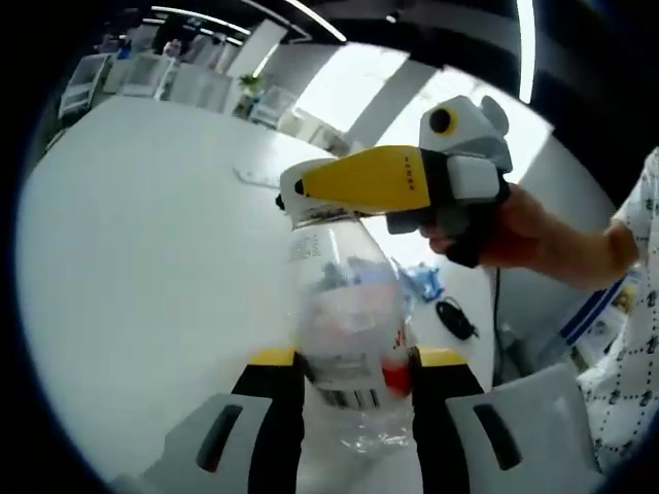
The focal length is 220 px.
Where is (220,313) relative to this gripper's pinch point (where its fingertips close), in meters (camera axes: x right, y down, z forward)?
(-0.107, 0.000, 0.033)

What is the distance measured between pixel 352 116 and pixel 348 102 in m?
0.34

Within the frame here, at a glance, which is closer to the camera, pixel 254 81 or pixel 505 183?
pixel 505 183

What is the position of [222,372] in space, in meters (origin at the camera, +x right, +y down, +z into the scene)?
(-0.092, 0.086, 0.122)

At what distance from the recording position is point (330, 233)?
0.09m

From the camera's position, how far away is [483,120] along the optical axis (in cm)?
11.7

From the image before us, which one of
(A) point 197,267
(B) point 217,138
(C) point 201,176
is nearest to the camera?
(A) point 197,267

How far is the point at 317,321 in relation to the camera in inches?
3.40

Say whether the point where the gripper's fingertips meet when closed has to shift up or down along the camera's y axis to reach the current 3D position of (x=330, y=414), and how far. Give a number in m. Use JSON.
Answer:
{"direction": "down", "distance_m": 0.081}

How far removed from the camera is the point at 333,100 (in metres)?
3.08

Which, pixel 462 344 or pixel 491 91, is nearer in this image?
pixel 462 344

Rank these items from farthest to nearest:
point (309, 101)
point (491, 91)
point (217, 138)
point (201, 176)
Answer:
point (309, 101)
point (491, 91)
point (217, 138)
point (201, 176)

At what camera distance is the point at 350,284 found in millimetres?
83

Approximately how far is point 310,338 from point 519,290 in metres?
2.23

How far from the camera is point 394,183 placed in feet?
0.25

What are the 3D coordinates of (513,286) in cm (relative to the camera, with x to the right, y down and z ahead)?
(154.0, 30.9, 163.3)

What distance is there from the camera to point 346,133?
2979 mm

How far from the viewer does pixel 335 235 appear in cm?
8.8

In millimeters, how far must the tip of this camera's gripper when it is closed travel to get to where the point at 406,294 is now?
266

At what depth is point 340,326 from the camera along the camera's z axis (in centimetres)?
8.3

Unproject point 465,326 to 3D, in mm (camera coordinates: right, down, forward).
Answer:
(257, 162, 419)

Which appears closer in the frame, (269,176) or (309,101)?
(269,176)

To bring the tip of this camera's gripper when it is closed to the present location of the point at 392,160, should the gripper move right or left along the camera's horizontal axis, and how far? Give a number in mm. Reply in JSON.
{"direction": "right", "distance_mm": 18}

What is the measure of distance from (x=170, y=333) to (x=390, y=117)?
3.21 meters

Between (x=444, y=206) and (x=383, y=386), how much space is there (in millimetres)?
89

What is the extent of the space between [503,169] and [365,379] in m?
0.17

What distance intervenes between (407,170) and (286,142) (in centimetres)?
86.6
